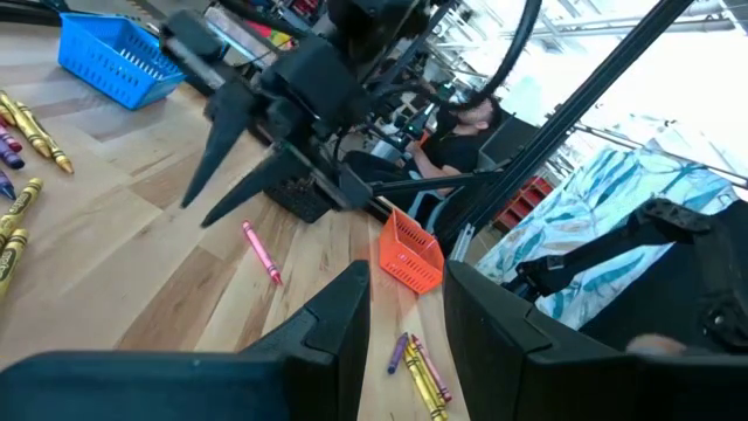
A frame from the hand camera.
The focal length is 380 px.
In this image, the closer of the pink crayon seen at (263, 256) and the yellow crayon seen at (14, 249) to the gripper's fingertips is the yellow crayon.
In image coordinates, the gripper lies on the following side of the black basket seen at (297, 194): right.
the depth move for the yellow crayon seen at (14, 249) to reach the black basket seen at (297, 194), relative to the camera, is farther
